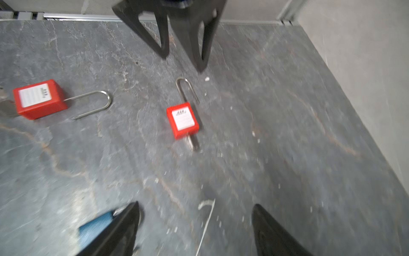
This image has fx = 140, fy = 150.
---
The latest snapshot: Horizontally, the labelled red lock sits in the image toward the left.
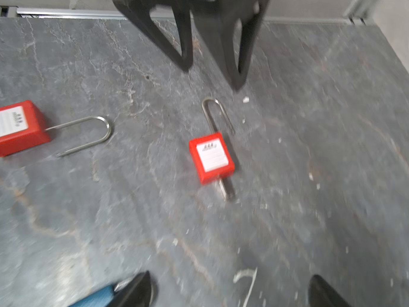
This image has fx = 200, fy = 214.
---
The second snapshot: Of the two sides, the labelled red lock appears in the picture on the left.
